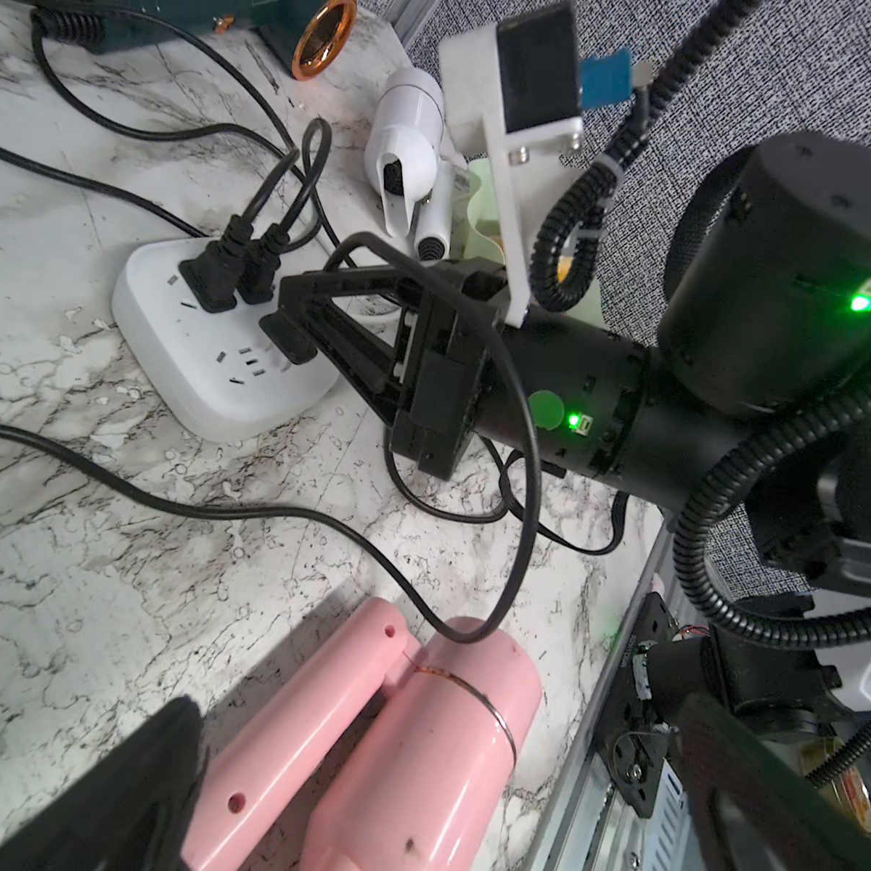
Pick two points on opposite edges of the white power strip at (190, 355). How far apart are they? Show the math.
Real size ≈ 6.2 cm
Endpoints: (155, 387), (251, 304)
Apparent size = √((251 - 155)² + (387 - 304)²) = 127 px
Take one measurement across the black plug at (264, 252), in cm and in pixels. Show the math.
Real size ≈ 4.1 cm
Endpoints: (249, 304), (273, 223)
Apparent size = √((273 - 249)² + (304 - 223)²) = 84 px
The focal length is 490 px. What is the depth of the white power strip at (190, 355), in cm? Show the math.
Distance from the camera = focal length × real size / apparent size = 490 × 6.2 / 127 = 23.9 cm
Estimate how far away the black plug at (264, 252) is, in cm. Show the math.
Distance from the camera = focal length × real size / apparent size = 490 × 4.1 / 84 = 23.9 cm
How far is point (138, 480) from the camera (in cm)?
21.8
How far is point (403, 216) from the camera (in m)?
0.41
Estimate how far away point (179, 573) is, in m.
0.21
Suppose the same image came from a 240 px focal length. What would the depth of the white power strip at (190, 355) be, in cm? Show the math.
Distance from the camera = focal length × real size / apparent size = 240 × 6.2 / 127 = 11.7 cm
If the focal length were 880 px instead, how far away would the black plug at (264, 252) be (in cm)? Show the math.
Distance from the camera = focal length × real size / apparent size = 880 × 4.1 / 84 = 43.0 cm
